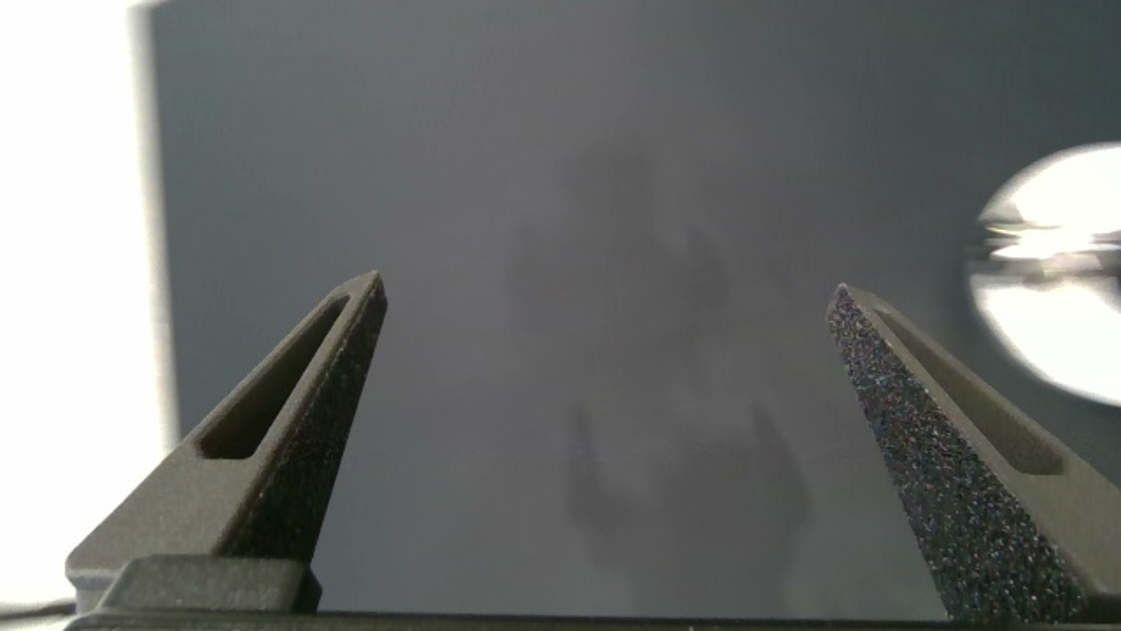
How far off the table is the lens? around 349 millimeters
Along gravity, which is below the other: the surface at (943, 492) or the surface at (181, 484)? the surface at (943, 492)
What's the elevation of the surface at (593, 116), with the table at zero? around 0 millimeters
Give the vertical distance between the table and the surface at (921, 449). around 243 millimeters
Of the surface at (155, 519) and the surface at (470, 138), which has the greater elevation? the surface at (155, 519)
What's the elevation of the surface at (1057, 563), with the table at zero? around 268 millimeters
